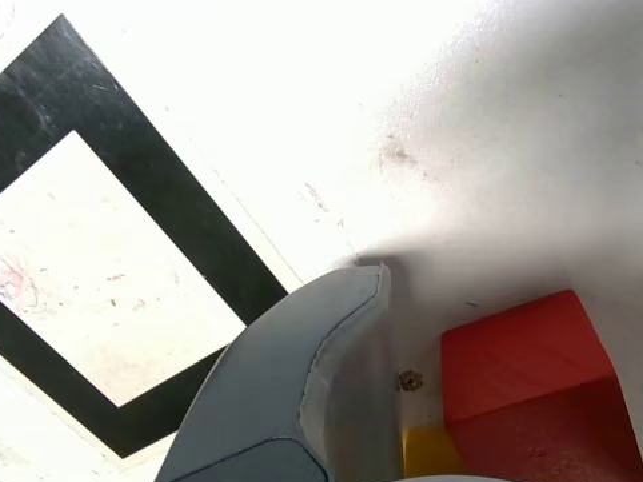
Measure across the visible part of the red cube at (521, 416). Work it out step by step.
Real size ≈ 3.8 cm
Endpoints: (453, 439), (618, 384)
Apparent size = √((618 − 453)² + (439 − 384)²) = 174 px
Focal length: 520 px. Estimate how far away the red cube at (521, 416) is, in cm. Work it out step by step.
Depth = focal length × real size / apparent size = 520 × 3.8 / 174 = 11.4 cm
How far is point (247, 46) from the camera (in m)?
0.119
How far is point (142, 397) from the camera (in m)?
0.176
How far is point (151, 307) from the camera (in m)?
0.158
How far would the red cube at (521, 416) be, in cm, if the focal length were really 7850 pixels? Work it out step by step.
Depth = focal length × real size / apparent size = 7850 × 3.8 / 174 = 171.4 cm
